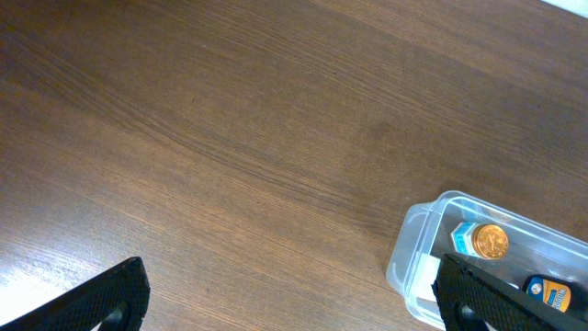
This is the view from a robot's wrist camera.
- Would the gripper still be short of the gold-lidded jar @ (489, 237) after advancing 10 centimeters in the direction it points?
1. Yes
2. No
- 1.
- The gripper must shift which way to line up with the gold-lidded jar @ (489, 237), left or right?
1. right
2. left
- 1.
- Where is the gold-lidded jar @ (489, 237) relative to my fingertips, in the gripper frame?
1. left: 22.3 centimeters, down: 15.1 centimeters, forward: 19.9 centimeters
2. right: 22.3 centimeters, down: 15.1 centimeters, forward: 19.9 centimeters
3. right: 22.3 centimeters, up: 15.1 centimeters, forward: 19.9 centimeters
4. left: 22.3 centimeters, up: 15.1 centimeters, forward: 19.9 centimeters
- 2.
